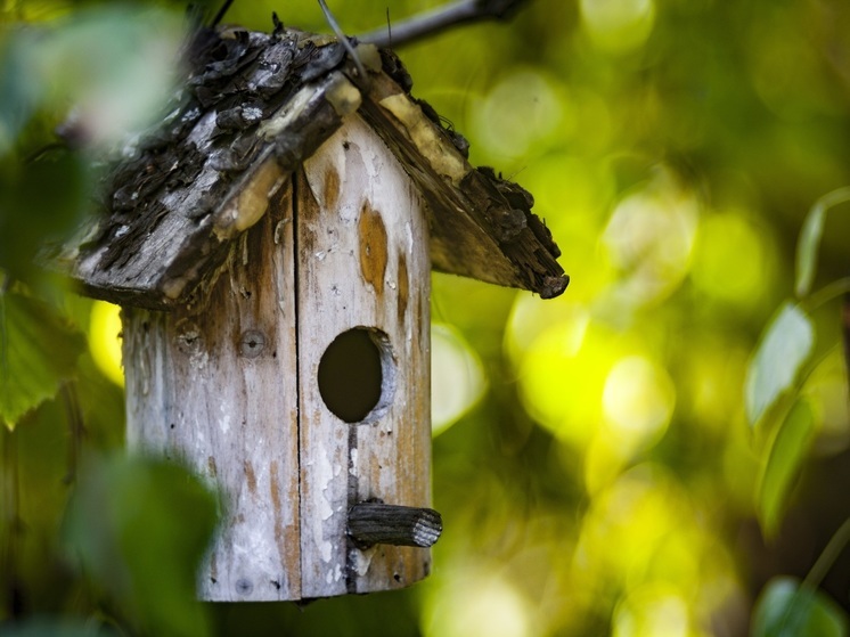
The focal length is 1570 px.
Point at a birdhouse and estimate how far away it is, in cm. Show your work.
Location: (297, 301)
Endpoints: (297, 32), (302, 597)
Size in pixels = sqrt((302 - 297)^2 + (597 - 32)^2) = 565 px
Physical size ≈ 20.9 cm
Distance = focal length * physical size / size in pixels = 1570 * 20.9 / 565 = 58.1 cm
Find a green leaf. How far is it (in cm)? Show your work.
Location: (784, 464)
Endpoints: (765, 533), (804, 399)
Size in pixels = sqrt((804 - 765)^2 + (533 - 399)^2) = 140 px
Physical size ≈ 5.5 cm
Distance = focal length * physical size / size in pixels = 1570 * 5.5 / 140 = 61.7 cm
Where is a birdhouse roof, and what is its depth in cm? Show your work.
Location: (261, 153)
Endpoints: (111, 170), (524, 190)
Size in pixels = sqrt((524 - 111)^2 + (190 - 170)^2) = 413 px
Physical size ≈ 15.1 cm
Distance = focal length * physical size / size in pixels = 1570 * 15.1 / 413 = 57.4 cm
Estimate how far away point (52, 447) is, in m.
0.702
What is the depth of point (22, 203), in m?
0.441
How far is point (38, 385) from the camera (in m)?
0.563
